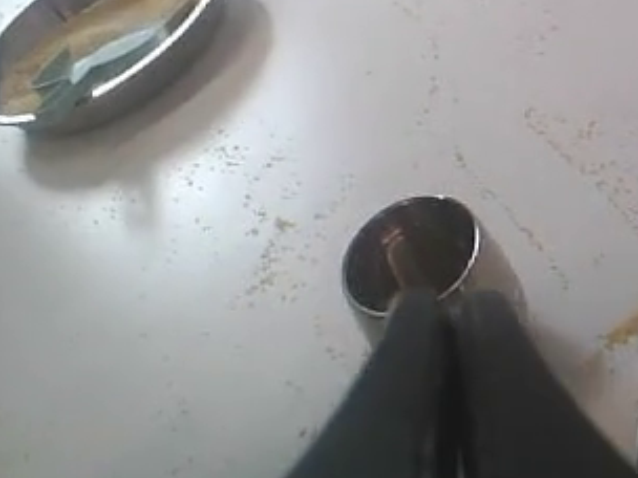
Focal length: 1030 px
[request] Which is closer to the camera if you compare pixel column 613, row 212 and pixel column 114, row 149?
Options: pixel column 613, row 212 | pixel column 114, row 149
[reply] pixel column 613, row 212
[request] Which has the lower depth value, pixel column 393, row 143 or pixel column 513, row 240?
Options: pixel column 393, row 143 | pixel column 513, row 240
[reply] pixel column 513, row 240
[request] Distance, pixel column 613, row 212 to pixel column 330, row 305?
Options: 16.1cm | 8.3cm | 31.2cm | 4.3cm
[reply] 16.1cm
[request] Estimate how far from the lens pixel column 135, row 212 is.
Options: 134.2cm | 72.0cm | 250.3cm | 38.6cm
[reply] 72.0cm
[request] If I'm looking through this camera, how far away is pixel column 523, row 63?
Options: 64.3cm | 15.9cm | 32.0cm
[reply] 64.3cm
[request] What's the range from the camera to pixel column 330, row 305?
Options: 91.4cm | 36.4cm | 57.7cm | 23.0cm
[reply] 57.7cm
